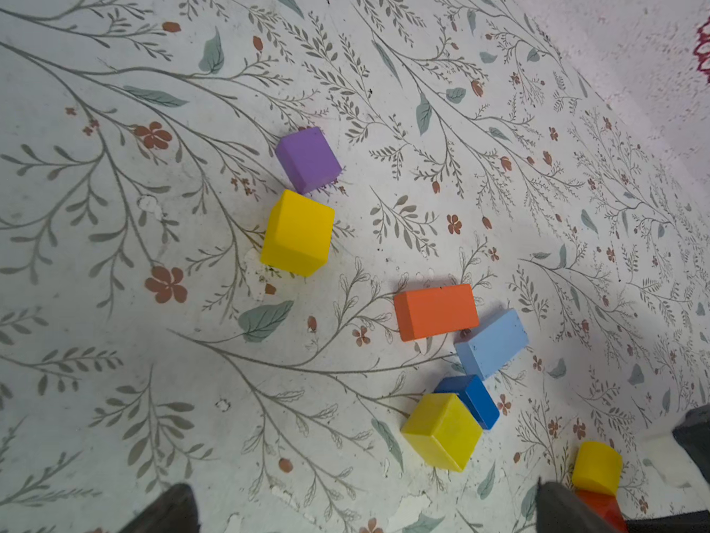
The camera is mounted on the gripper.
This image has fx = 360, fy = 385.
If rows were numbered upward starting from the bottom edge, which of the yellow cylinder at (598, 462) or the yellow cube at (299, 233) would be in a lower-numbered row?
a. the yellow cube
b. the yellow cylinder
b. the yellow cylinder
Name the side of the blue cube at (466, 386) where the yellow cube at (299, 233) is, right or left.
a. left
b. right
a. left
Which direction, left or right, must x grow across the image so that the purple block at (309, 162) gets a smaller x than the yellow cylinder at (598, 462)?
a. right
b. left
a. right
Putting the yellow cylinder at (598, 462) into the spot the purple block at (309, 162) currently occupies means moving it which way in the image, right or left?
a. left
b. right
a. left
